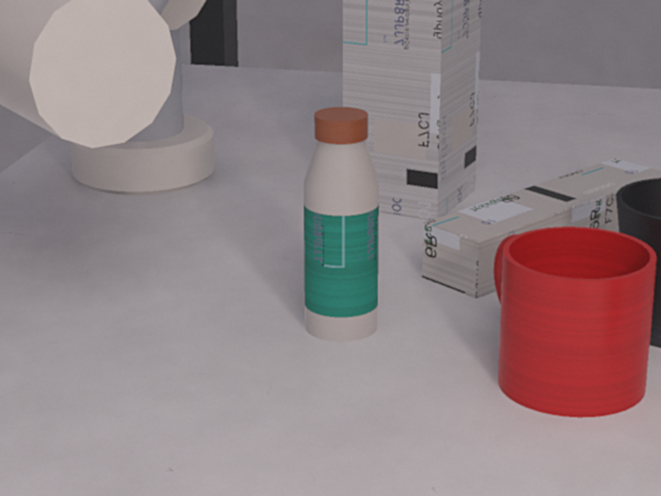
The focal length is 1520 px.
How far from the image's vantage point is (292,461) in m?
0.738

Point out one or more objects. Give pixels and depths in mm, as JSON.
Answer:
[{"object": "bottle", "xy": [341, 229], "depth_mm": 844}, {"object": "mug", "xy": [574, 320], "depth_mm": 762}]

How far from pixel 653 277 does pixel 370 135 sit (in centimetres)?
32.4

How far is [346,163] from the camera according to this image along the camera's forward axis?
0.836 m

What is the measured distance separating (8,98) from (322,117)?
0.559ft

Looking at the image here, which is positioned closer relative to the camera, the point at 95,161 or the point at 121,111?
the point at 121,111

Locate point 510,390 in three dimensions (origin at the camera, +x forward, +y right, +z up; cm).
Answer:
(79.8, 9.5, -7.5)

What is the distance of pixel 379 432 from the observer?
766 millimetres

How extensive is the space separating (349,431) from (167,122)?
1.373 ft

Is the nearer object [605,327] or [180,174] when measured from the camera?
[605,327]

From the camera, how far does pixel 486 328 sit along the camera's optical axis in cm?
88.6

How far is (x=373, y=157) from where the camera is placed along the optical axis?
1.061 meters

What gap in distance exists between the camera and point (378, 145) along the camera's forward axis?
3.464ft

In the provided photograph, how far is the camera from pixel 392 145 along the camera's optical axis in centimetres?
105.1

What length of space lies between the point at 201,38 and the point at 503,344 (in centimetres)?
198.9

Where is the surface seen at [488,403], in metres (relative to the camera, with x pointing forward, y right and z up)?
(0.796, 0.082, -0.081)

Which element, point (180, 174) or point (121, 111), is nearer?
point (121, 111)

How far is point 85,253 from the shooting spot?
1.000 metres
